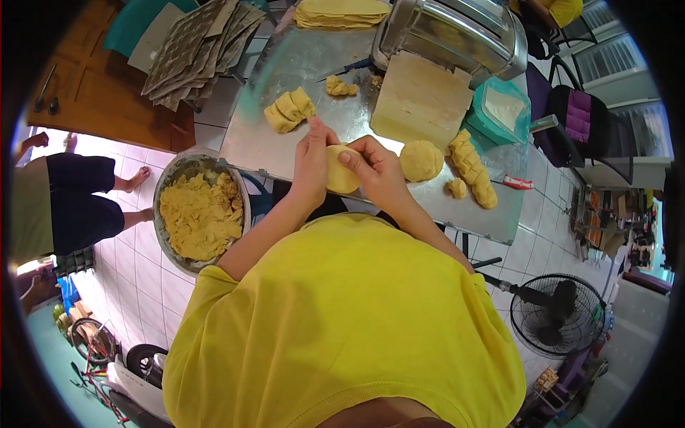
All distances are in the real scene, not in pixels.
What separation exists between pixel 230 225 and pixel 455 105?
0.704 metres

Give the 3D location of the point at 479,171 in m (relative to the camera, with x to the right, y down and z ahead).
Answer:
(0.271, -0.091, 0.377)

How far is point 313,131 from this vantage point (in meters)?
0.243

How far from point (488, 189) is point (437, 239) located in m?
0.205

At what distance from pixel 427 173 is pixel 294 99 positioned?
0.264 meters

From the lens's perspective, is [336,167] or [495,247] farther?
[495,247]

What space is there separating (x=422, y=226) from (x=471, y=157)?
20.8cm

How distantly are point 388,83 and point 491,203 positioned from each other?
0.321 meters

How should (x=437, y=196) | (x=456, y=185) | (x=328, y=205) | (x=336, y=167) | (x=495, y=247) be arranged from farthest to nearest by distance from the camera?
(x=495, y=247)
(x=328, y=205)
(x=437, y=196)
(x=456, y=185)
(x=336, y=167)

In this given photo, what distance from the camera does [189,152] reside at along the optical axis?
0.555 m

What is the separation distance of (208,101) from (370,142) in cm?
116.1

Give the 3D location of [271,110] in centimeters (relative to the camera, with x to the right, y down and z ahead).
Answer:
(-13.4, -19.0, 34.4)

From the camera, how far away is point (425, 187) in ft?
1.330

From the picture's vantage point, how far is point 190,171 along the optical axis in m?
0.614

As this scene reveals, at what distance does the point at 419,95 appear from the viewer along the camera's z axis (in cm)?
34.4

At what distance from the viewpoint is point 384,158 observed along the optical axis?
25.7 centimetres

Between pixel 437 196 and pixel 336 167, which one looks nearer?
pixel 336 167

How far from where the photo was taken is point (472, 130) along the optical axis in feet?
1.328

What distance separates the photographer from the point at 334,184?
30.4 centimetres

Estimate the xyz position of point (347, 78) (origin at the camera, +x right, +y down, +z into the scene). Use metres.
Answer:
(0.004, -0.400, 0.544)

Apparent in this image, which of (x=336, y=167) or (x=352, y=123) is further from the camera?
(x=352, y=123)

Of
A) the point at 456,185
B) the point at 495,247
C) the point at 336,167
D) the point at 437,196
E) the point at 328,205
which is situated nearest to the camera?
the point at 336,167

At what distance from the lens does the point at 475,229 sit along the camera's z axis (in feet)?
1.390
